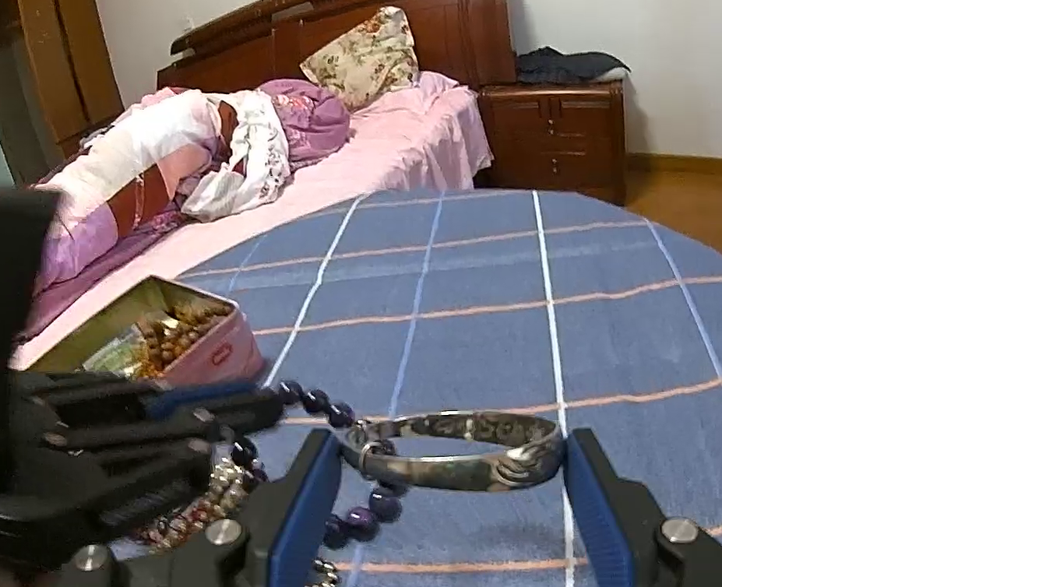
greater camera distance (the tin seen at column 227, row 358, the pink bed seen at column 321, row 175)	pink bed
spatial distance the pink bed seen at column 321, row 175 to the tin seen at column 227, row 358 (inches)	36.9
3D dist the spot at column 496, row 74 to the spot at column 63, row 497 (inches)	72.8
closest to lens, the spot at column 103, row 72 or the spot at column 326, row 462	spot at column 326, row 462
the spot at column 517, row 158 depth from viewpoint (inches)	64.8
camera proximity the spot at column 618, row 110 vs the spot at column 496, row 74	spot at column 618, row 110
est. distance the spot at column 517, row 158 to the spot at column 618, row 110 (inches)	16.6
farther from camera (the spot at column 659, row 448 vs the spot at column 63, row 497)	spot at column 659, row 448
